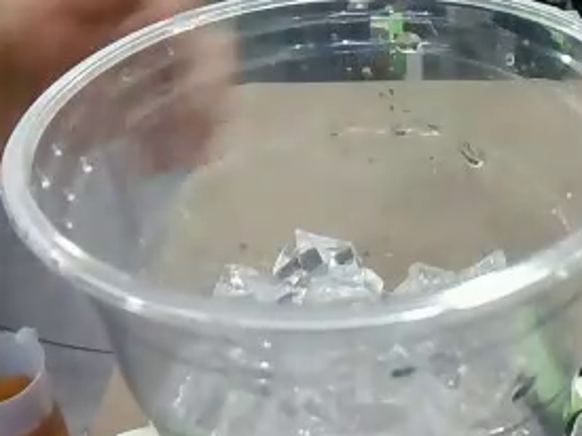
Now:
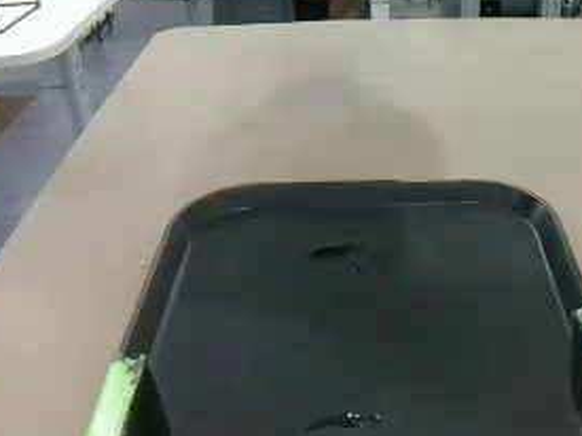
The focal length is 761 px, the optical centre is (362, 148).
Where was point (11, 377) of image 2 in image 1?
out of view
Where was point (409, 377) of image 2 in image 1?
out of view
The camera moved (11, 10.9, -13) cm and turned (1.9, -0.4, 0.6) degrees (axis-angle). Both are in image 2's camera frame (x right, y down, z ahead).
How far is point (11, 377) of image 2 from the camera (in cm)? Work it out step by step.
In image 1: out of view, so can't triangulate
Estimated depth ≈ 39.6 cm
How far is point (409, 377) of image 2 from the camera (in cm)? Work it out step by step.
In image 1: out of view, so can't triangulate
Estimated depth ≈ 40.1 cm
